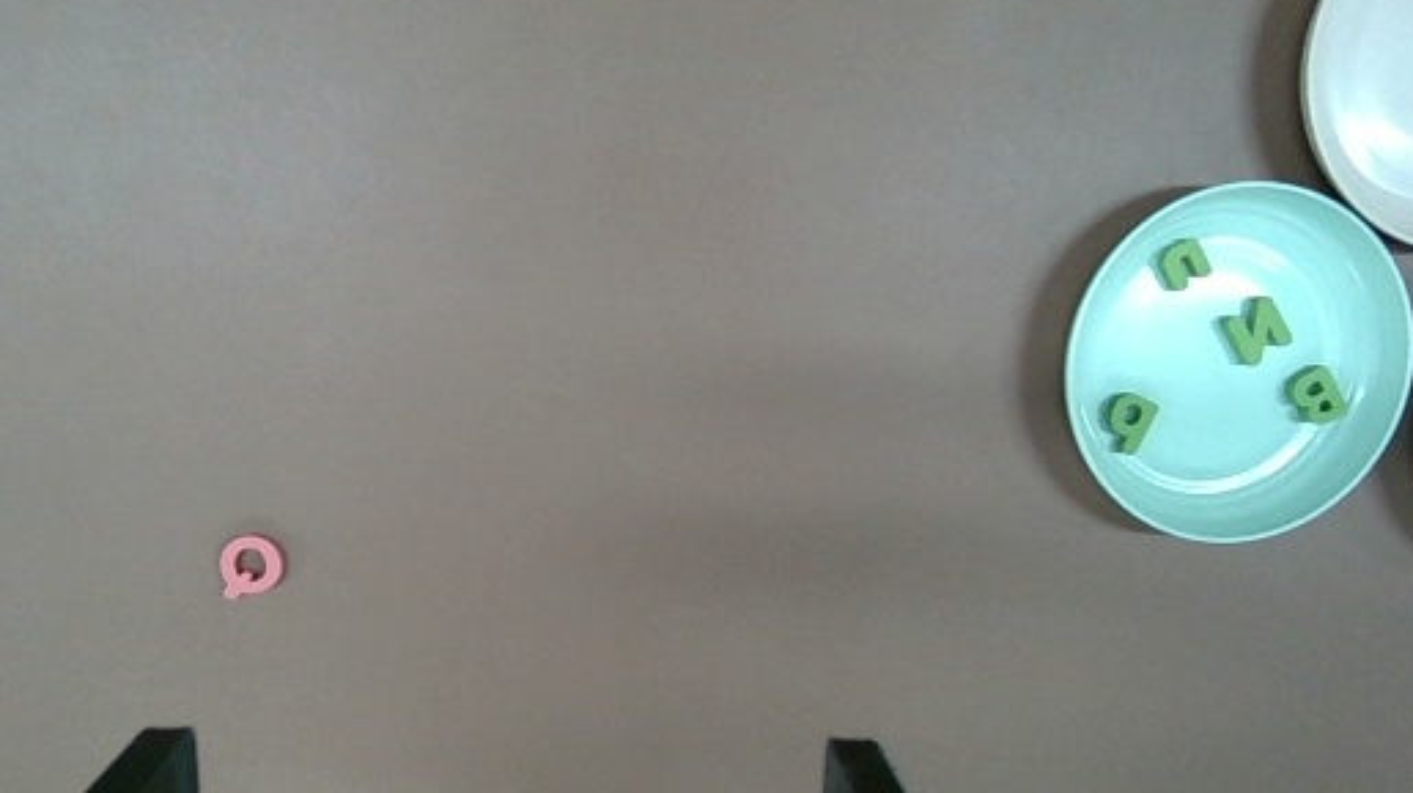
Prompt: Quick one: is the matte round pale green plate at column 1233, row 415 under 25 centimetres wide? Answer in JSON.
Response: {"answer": true}

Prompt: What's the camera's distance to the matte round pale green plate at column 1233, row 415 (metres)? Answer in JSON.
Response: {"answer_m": 0.604}

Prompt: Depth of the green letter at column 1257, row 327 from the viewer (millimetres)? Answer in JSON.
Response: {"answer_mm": 590}

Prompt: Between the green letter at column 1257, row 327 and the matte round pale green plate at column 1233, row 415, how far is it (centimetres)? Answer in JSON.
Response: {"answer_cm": 5.2}

